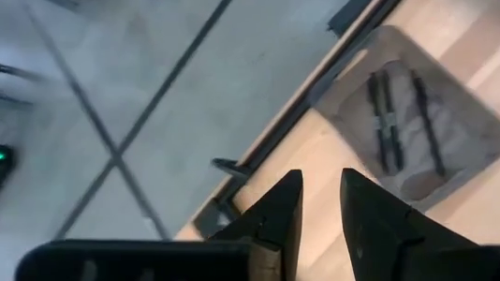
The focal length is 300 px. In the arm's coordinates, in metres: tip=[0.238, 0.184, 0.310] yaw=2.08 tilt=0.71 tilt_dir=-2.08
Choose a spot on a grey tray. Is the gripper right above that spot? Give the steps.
Grey tray: at (417, 121)
Spot straight below the gripper: (404, 201)
Gap right in the picture ~ 0.025 m
Gap up in the picture ~ 0.104 m
Picture right, in the arm's axes = (cos(yaw), sin(yaw)) = (cos(2.08), sin(2.08)) = (-0.487, 0.873)
Picture up, in the arm's axes = (-sin(yaw), cos(yaw)) = (-0.873, -0.487)
Move = gap right * picture right + gap up * picture up = 0.025 * (-0.487, 0.873) + 0.104 * (-0.873, -0.487) = (-0.103, -0.029) m
Goal = tip + move = (0.238, 0.184) + (-0.103, -0.029) = (0.135, 0.155) m
Length of the move = sqrt((-0.103)**2 + (-0.029)**2) = 0.107 m
Lined up (within 0.02 m)? 0.107 >= 0.02, so no
